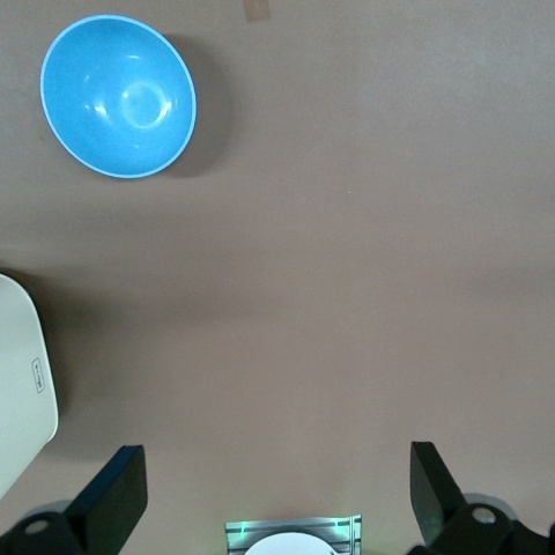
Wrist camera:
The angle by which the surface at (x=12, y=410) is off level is 87 degrees.
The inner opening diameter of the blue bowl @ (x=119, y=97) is 0.126 m.
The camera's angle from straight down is 19 degrees.
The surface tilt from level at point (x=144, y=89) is 7 degrees.
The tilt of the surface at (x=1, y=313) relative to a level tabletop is 86 degrees.
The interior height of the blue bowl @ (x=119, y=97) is 0.047 m.
